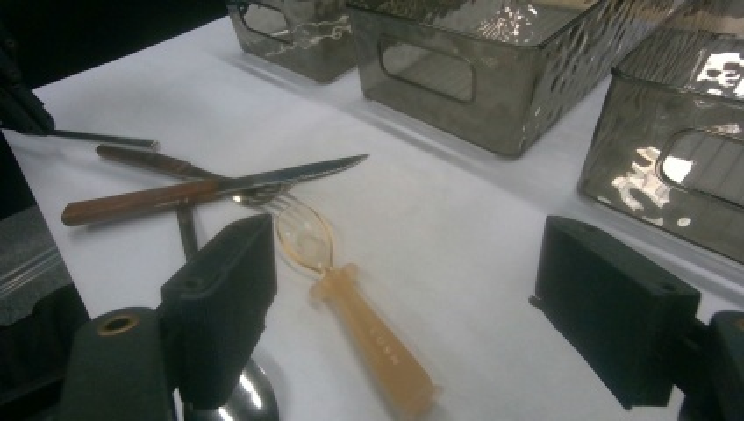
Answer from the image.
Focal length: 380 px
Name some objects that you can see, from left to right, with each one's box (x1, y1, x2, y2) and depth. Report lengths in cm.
1. gray translucent plastic bin: [0, 207, 72, 326], 111.2 cm
2. gray translucent plastic bin: [226, 0, 356, 82], 32.6 cm
3. metal spoon: [275, 203, 439, 419], 22.8 cm
4. beige plastic handled tool: [311, 265, 439, 419], 15.4 cm
5. gray translucent plastic bin: [347, 0, 681, 156], 22.0 cm
6. gray translucent plastic bin: [579, 0, 744, 263], 17.2 cm

